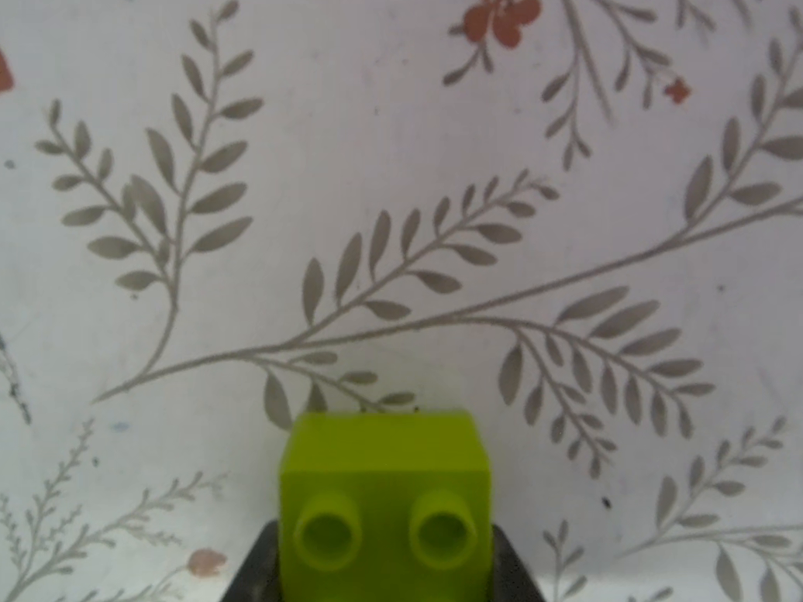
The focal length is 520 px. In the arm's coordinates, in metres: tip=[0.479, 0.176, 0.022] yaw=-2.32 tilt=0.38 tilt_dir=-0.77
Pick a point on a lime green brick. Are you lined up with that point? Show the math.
Lime green brick: at (387, 579)
Spot straight below the gripper: (387, 557)
Error right in the image ≈ 0.000 m
Error up in the image ≈ 0.008 m (measured in the arm's xy plane; from this camera angle, the point appears below the landing spot)
Image right, in the arm's axes = (cos(yaw), sin(yaw)) = (cos(-2.32), sin(-2.32)) = (-0.681, -0.732)
Image up, in the arm's axes = (-sin(yaw), cos(yaw)) = (0.732, -0.681)
Move = error right × image right + error up × image up = 0.000 × (-0.681, -0.732) + 0.008 × (0.732, -0.681) = (0.006, -0.005) m
New position = tip + move = (0.479, 0.176) + (0.006, -0.005) = (0.485, 0.171) m
Distance to move = √(0.006² + (-0.005)²) = 0.008 m
Lined up (within 0.02 m)? 0.008 < 0.02, so yes
